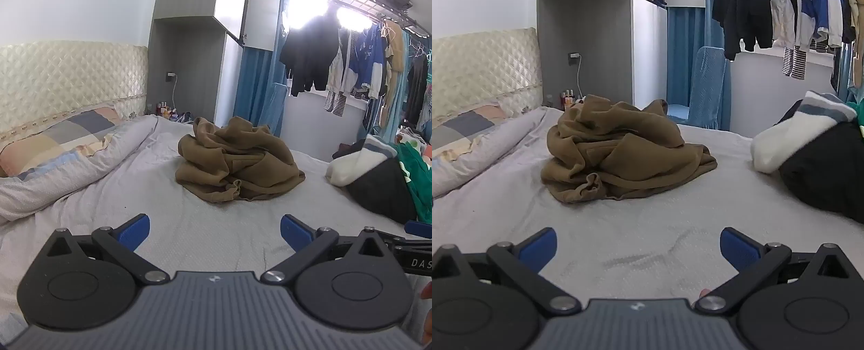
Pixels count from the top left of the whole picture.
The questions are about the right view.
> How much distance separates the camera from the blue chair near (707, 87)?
about 1.798 m
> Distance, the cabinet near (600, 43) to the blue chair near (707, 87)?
about 0.860 m
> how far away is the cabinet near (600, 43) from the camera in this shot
about 1.684 m
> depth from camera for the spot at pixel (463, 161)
about 0.710 m
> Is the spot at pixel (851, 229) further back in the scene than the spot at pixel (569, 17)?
nope
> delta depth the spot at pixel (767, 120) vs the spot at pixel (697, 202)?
about 1.816 m
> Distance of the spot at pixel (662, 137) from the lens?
about 0.554 m
